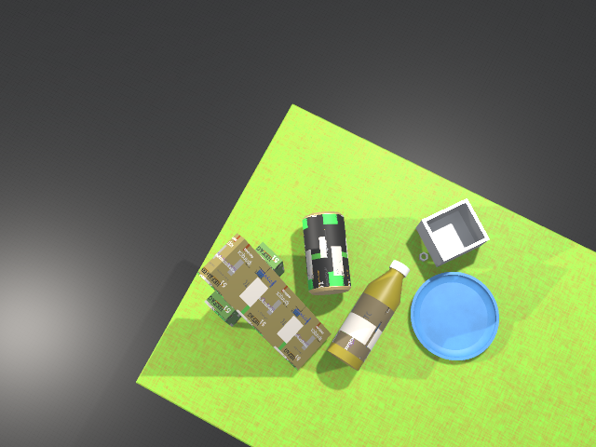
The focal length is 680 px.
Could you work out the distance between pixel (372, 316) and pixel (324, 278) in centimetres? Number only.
9

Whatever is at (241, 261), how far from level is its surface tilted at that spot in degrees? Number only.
46

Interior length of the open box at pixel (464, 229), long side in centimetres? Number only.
7

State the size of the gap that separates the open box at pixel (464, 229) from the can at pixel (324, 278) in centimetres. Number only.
12

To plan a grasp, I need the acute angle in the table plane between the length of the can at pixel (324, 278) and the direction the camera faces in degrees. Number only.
3

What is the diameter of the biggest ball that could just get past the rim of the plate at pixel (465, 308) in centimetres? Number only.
13

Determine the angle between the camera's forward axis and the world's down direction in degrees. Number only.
13

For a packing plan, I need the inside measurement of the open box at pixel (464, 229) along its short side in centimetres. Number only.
6

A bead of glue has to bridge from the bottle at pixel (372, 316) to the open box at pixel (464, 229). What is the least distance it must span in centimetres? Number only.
5

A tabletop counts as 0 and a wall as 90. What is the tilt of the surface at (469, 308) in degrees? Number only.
0

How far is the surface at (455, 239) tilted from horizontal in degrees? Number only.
0

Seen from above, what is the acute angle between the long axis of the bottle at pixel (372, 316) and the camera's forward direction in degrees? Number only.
35

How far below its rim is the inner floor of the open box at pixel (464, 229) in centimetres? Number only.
5

